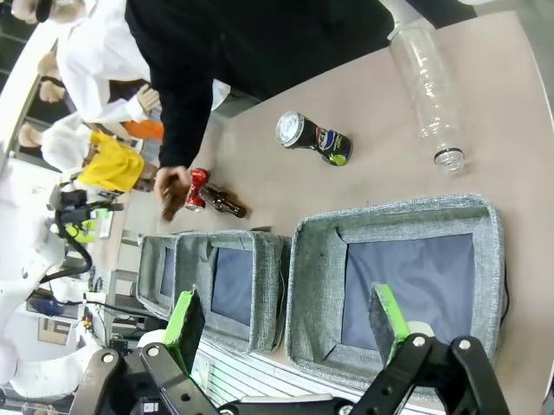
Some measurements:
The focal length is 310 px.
Which is further off, the spot at (106, 131) or the spot at (61, 233)? Use a full sentence.
=> For the spot at (106, 131) versus the spot at (61, 233), the deeper object is the spot at (106, 131).
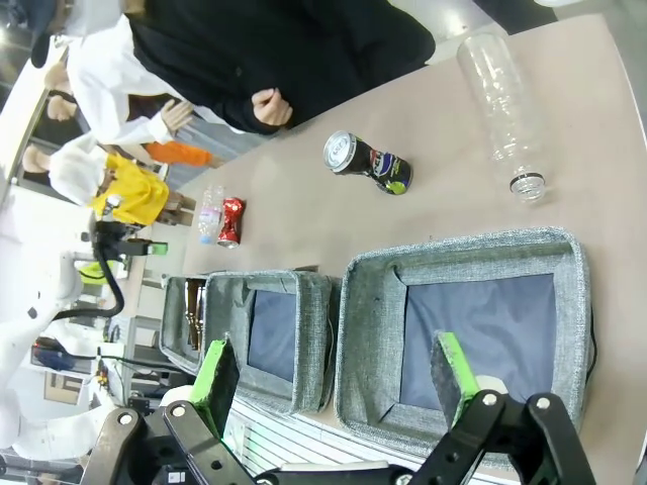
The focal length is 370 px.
Which is further off, the spot at (299, 281) or the spot at (577, 176)? Use a full sentence.
=> For the spot at (299, 281) versus the spot at (577, 176), the deeper object is the spot at (299, 281).
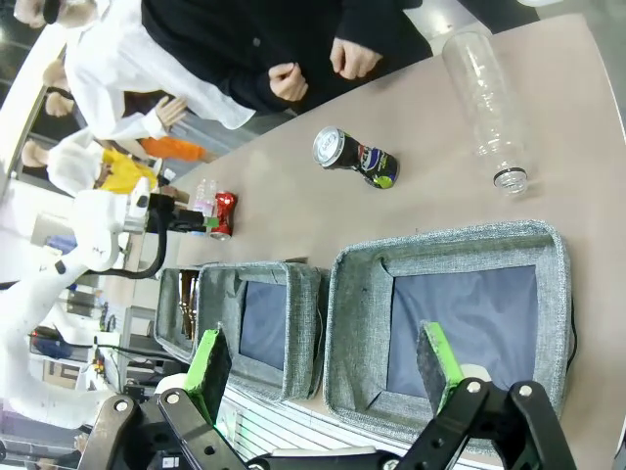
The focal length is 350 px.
Which is further off, the spot at (164, 123) or the spot at (435, 67)? Use a full sentence.
=> For the spot at (164, 123) versus the spot at (435, 67), the deeper object is the spot at (164, 123).
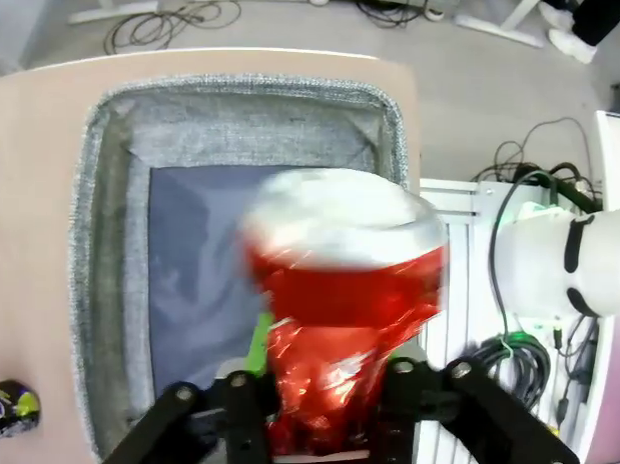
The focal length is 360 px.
Which is further off, the spot at (166, 27) or the spot at (291, 416)? Use a full sentence.
=> For the spot at (166, 27) versus the spot at (291, 416), the deeper object is the spot at (166, 27).
